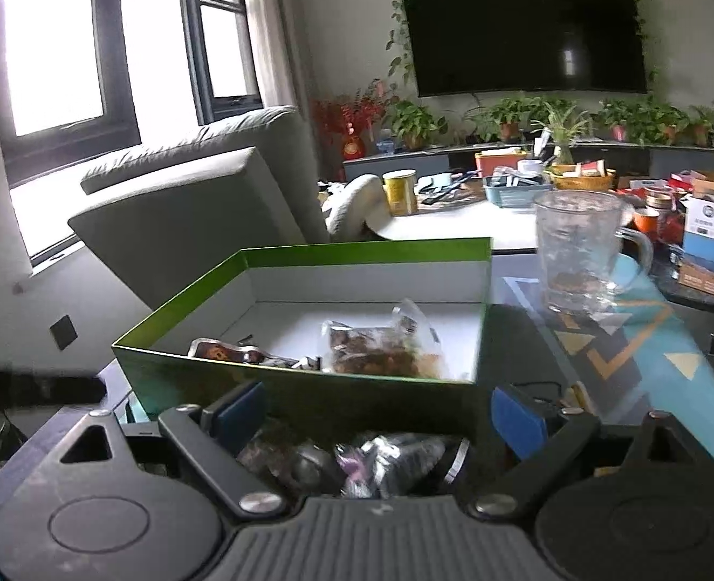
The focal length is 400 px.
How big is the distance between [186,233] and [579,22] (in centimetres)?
264.4

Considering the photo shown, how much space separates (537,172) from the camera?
1054mm

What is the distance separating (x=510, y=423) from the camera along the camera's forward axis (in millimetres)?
107

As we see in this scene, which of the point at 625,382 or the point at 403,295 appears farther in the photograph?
the point at 403,295

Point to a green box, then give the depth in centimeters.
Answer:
[289,391], 22.7 centimeters

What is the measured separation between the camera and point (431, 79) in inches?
92.48

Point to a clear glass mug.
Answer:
(580,251)

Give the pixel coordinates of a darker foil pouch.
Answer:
(224,351)

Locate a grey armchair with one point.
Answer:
[203, 213]

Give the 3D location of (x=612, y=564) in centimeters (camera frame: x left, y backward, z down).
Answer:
(-3.3, -3.5, 3.6)

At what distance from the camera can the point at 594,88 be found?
6.738ft

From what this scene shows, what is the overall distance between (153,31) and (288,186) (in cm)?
154.8

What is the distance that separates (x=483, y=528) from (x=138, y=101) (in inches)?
77.48

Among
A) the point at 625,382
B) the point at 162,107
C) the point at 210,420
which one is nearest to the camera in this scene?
the point at 210,420

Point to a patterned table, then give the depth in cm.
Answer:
(639,343), 26.9 cm

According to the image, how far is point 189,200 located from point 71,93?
1.065 metres

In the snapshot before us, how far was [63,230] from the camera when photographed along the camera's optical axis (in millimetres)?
1158

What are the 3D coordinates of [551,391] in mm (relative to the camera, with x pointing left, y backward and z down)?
(-136, -251, 71)

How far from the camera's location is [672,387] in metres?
0.216

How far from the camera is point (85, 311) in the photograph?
3.686 feet

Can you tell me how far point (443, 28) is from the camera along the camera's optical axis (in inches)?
84.89

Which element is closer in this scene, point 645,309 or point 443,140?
point 645,309
